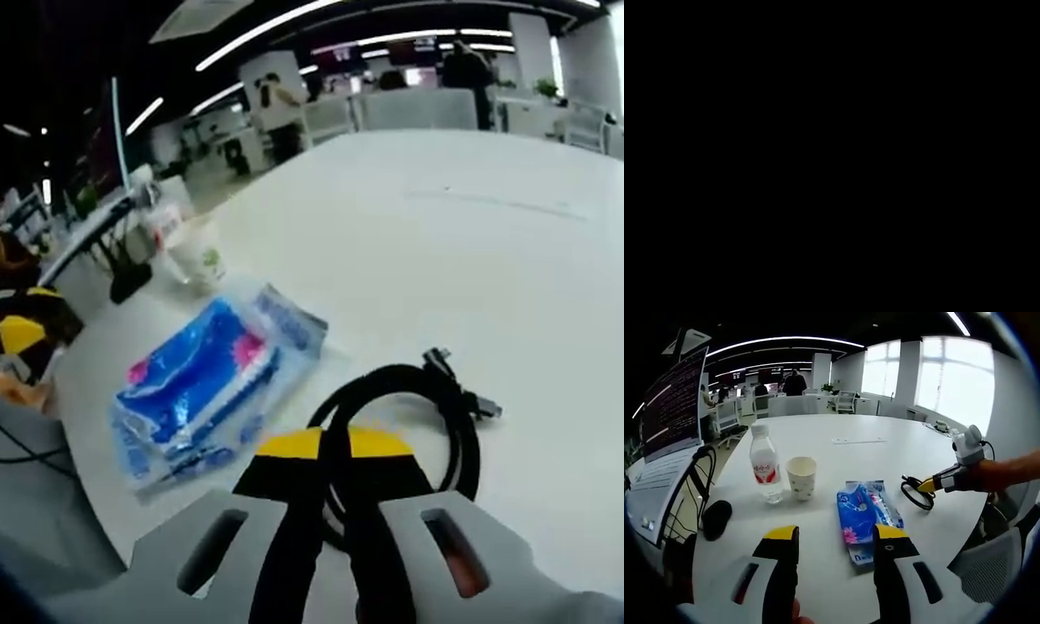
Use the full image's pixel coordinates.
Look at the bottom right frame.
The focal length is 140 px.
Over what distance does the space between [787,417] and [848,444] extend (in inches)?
23.88

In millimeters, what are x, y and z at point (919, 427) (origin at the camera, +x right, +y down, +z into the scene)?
(801, -381, 1119)

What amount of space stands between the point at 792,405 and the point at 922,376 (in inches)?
109.99

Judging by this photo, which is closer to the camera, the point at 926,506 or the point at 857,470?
the point at 926,506

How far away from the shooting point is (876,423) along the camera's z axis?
958 mm

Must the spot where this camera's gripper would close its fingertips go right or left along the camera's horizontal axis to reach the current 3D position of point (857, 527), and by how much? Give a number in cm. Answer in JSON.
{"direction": "right", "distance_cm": 3.9}

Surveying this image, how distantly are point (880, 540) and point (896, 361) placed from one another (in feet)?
13.081

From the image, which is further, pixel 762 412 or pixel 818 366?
pixel 818 366

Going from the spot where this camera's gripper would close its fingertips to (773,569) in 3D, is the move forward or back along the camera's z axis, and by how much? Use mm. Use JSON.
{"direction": "back", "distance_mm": 72}

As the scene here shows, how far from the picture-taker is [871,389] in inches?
147.18

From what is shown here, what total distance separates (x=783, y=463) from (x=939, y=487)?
1.421 ft

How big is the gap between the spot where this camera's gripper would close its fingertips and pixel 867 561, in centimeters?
11.3

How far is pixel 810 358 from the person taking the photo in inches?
190.78

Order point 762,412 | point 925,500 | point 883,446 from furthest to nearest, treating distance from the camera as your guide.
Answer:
point 762,412
point 883,446
point 925,500

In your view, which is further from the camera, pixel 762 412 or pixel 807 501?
pixel 762 412

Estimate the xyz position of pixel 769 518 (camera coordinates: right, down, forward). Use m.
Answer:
(-0.135, 0.106, 0.241)

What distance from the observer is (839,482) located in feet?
1.185

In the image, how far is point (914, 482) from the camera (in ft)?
1.150

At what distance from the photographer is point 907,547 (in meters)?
0.070

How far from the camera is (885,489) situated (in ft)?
1.090

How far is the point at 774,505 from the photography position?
0.272 m

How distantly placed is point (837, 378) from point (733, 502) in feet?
22.581

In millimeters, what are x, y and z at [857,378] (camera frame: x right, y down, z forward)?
(767, -3234, 4222)

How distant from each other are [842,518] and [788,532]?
15.8cm

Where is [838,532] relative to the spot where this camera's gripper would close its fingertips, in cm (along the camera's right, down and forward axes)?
(0.8, 7.2, 11.1)

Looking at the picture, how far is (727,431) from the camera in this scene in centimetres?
217.9

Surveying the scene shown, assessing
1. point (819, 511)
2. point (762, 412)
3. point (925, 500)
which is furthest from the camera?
point (762, 412)
